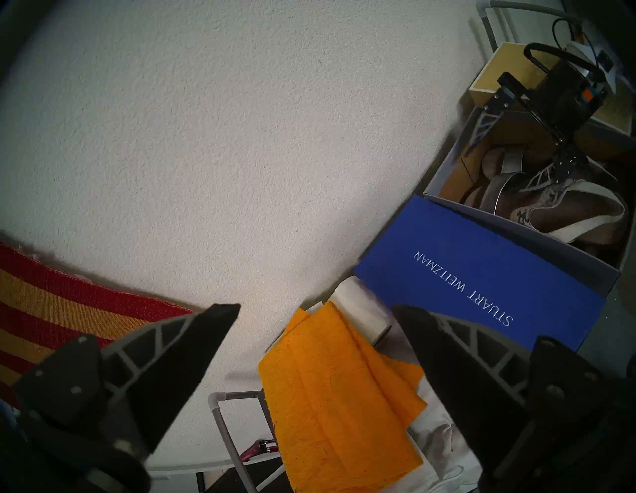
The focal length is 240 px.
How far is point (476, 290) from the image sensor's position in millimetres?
275

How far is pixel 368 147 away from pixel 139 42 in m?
0.327

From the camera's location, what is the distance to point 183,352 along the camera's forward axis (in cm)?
7.5

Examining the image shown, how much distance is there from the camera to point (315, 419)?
0.944 feet

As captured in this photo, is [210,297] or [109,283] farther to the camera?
[210,297]

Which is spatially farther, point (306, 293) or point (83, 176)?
point (306, 293)

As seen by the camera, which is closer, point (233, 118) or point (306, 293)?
point (233, 118)

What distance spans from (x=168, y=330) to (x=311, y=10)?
1.152ft

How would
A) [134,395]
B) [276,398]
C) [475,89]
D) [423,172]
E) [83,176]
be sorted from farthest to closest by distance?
[423,172] > [475,89] > [276,398] > [83,176] > [134,395]

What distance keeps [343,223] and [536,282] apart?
11.39 inches

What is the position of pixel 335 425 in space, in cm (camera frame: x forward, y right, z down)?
(27.2, 2.4, 22.0)

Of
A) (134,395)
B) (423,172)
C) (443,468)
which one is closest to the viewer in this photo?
(134,395)

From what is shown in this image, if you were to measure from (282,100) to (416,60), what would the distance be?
0.798ft

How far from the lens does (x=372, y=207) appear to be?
0.449 metres

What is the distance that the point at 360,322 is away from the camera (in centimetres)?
37.6

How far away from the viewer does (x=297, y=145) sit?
0.318 metres

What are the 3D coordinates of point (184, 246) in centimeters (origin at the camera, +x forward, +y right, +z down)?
(30.1, -17.0, 0.2)

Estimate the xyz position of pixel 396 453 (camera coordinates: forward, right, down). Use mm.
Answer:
(228, 88, 228)

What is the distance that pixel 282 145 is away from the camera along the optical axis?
307mm

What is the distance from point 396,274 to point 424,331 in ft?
0.935

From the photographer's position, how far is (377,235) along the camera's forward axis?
0.495 m

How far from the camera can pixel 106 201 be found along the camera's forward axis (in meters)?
0.230

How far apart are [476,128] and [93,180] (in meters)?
0.453
